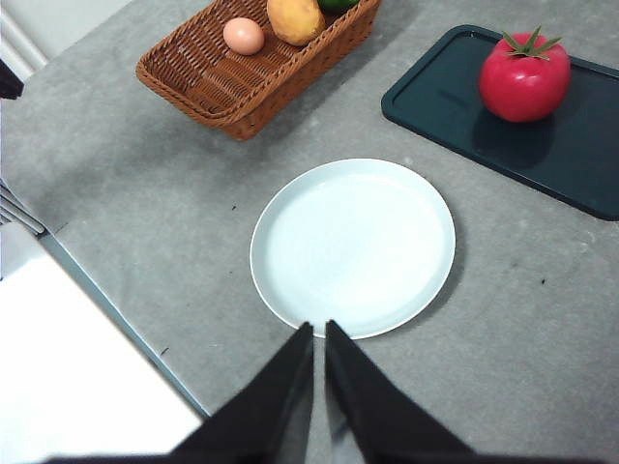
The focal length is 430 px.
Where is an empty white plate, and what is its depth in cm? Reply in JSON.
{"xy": [353, 246], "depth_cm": 40.2}
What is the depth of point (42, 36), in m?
1.351
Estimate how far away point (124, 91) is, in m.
0.619
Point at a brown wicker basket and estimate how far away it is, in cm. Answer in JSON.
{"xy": [247, 81], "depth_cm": 55.4}
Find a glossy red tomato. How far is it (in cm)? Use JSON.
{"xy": [524, 78], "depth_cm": 38.0}
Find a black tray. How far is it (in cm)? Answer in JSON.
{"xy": [571, 159], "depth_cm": 39.8}
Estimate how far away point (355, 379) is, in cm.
8.8
